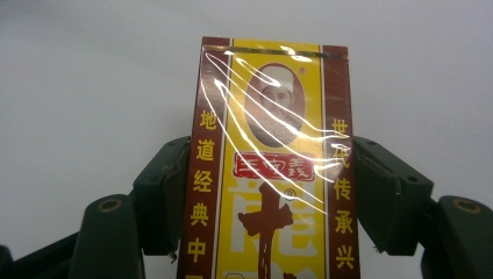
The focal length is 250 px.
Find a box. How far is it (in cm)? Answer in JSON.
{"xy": [271, 223], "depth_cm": 8.1}
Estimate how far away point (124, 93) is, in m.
0.176
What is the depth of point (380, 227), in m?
0.073
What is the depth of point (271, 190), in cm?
8.4
